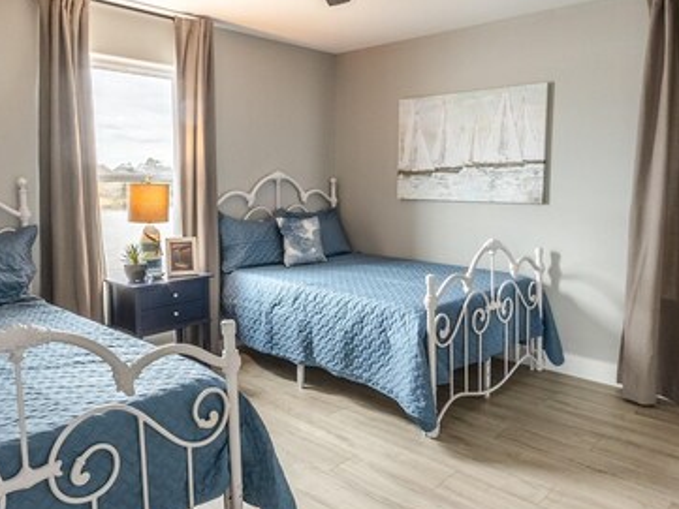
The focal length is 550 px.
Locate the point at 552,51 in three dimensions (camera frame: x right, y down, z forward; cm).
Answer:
(137, -131, 351)

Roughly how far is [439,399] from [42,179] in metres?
2.56

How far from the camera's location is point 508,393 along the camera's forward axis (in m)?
3.34

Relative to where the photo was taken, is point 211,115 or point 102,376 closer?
point 102,376

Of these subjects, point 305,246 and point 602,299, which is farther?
point 305,246

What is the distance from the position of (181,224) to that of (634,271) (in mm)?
2882

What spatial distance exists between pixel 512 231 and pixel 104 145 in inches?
109

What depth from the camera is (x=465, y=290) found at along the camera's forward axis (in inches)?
119

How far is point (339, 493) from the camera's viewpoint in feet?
7.58

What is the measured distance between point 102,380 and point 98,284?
162 centimetres

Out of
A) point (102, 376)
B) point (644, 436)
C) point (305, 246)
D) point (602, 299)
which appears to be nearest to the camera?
point (102, 376)

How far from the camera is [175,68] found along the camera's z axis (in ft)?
12.1

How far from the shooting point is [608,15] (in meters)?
3.26

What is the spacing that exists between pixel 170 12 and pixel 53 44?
845 millimetres

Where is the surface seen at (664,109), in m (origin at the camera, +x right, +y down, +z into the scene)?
(1.77, -0.79, 2.97)

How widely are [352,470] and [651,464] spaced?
1.36 metres

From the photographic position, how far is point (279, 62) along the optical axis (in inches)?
171

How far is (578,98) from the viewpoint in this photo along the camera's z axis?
343 centimetres

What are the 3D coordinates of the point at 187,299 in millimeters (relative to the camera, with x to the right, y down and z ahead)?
(-955, 280, 3441)

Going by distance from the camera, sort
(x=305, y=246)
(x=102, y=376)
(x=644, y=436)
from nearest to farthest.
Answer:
(x=102, y=376), (x=644, y=436), (x=305, y=246)

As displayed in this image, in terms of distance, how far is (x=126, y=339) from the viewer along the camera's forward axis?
2.24 meters

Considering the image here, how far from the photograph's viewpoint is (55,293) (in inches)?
122

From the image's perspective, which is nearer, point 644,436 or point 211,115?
point 644,436
